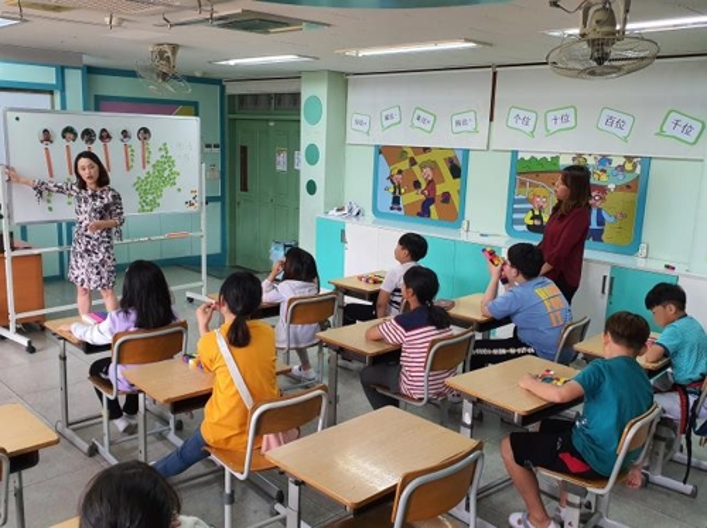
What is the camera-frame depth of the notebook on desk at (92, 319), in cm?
349.0
